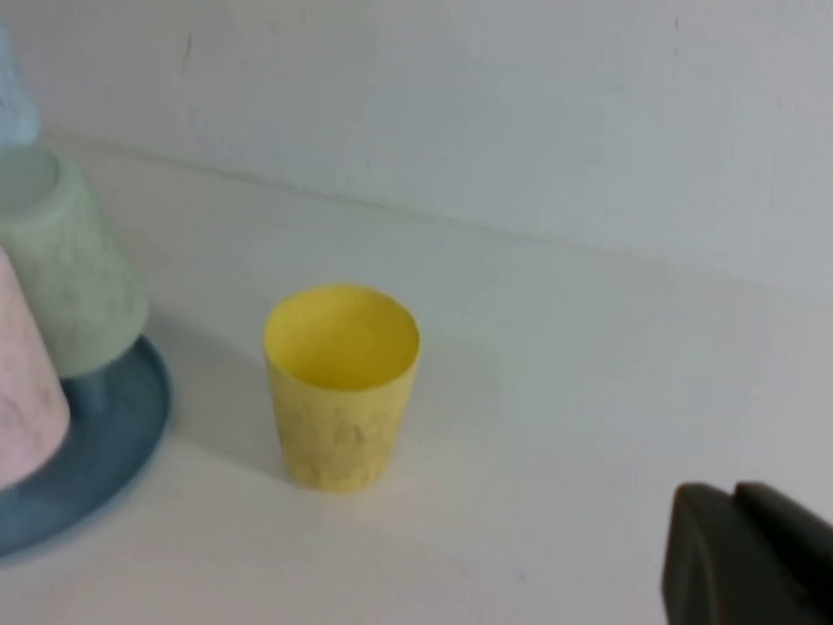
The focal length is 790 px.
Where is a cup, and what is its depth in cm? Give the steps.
Position in the image: (340, 341)
Edges: (342, 284), (342, 490)
Size in pixels = 490 - 284 = 206 px
True size ≈ 10.5 cm
Depth = focal length * true size / size in pixels = 790 * 10.5 / 206 = 40.3 cm
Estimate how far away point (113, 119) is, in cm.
62.0
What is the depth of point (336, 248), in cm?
57.0
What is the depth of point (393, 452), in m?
0.435
